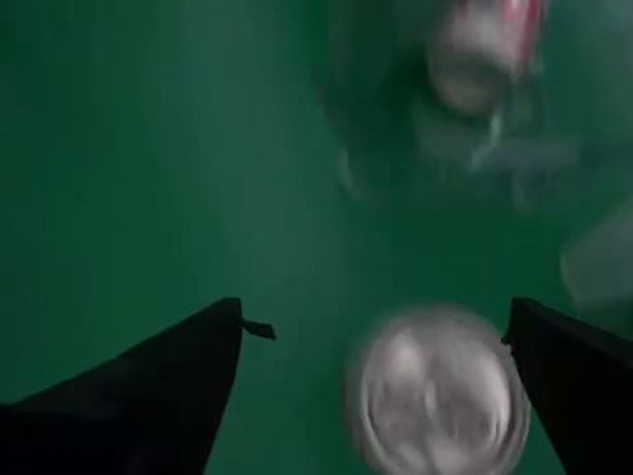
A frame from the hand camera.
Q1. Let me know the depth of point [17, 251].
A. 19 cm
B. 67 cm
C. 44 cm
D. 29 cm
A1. D

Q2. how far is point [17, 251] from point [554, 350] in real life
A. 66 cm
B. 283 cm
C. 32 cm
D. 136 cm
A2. C

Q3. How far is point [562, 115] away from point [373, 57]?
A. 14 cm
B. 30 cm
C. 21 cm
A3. A

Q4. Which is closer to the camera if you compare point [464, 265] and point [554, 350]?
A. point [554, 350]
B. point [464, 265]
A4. A

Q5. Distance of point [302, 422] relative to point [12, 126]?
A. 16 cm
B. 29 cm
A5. B

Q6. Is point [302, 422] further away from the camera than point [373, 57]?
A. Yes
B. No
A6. B

